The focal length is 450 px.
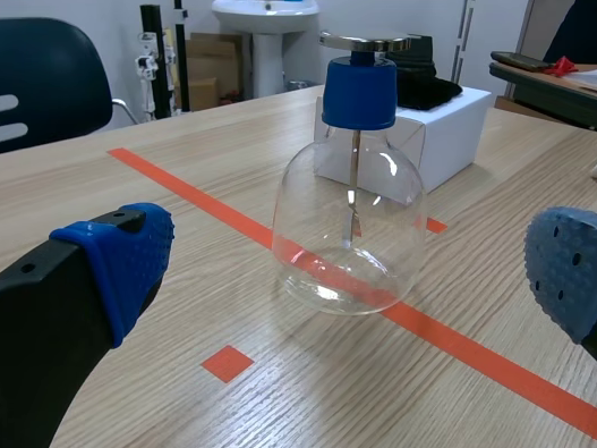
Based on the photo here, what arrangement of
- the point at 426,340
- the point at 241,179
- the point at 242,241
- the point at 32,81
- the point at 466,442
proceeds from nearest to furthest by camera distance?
the point at 466,442
the point at 426,340
the point at 242,241
the point at 241,179
the point at 32,81

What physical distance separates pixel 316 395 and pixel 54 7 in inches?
75.65

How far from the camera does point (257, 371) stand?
0.767 feet

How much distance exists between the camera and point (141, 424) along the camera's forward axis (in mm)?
203

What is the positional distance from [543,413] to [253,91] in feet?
8.729

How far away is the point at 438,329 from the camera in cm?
26.6

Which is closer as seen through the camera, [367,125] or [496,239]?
[367,125]

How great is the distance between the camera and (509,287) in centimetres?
30.5

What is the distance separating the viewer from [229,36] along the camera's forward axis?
2552mm

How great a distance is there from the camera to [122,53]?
6.590ft

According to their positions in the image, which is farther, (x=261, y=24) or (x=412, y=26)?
(x=412, y=26)

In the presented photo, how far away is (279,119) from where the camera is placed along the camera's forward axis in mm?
620

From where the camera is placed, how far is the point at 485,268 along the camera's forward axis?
0.325 metres

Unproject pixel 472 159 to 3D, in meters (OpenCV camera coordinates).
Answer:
(0.195, -0.072, 0.495)

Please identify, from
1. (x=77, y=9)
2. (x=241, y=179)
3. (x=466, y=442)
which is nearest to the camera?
(x=466, y=442)

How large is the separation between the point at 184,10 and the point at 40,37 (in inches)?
16.40

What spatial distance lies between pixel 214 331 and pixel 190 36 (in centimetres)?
259.6

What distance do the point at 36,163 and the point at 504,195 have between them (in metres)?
0.471

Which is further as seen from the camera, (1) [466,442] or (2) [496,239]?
(2) [496,239]

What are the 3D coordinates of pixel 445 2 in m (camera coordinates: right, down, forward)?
(0.827, -1.242, 2.483)

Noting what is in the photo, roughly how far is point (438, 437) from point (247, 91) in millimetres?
2698

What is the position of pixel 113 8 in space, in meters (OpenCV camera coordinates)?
(-0.789, -0.921, 1.911)

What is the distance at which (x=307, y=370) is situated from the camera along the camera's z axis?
236 mm
